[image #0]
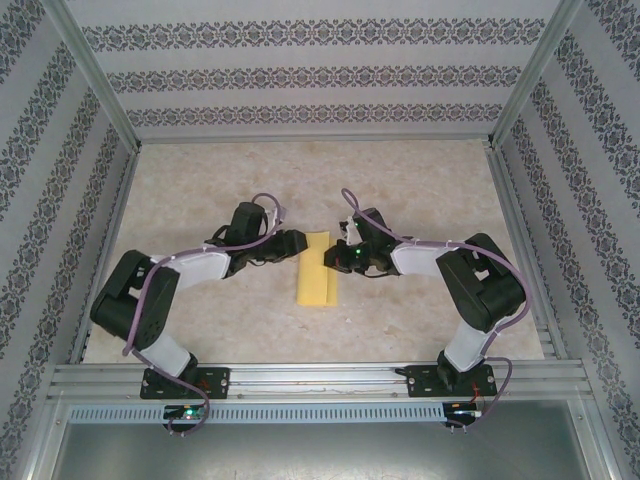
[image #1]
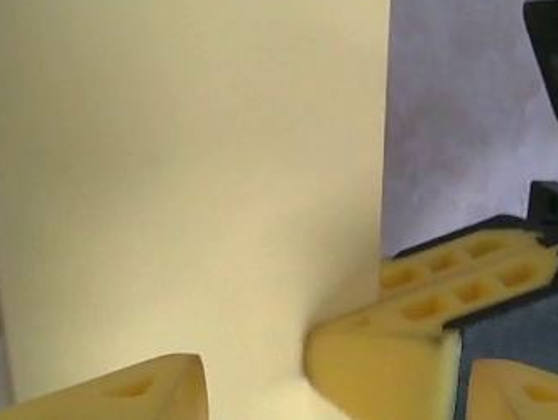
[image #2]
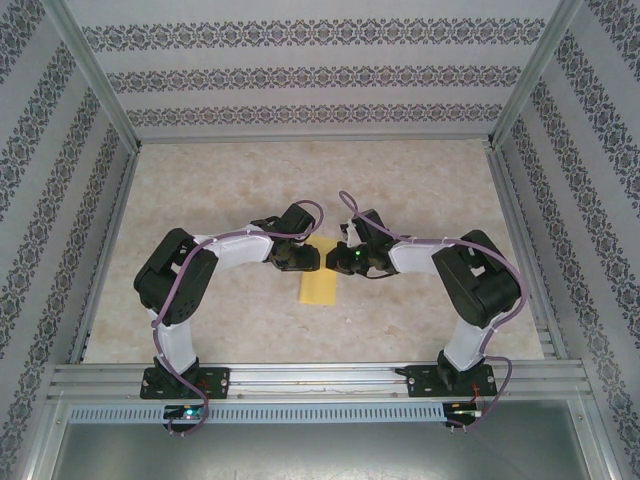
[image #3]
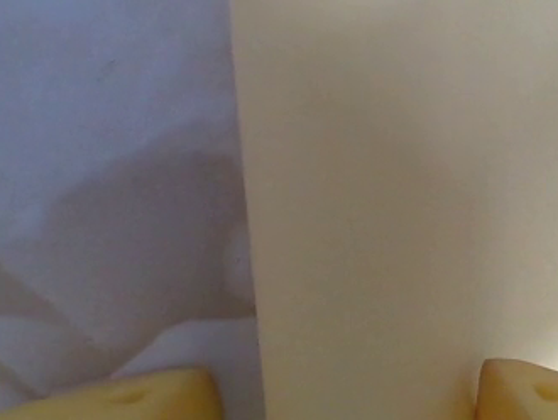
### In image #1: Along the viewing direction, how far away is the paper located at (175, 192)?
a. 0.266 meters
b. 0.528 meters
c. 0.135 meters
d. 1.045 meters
c

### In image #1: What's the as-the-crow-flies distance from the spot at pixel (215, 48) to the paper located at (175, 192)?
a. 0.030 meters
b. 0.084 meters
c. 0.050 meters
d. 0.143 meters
a

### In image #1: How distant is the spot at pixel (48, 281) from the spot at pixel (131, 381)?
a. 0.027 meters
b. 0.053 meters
b

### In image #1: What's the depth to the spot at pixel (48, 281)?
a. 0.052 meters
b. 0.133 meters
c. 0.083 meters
b

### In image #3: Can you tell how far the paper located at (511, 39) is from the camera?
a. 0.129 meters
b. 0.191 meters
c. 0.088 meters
c

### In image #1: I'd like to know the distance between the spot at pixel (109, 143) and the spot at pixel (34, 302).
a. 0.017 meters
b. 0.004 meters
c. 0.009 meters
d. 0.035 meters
d

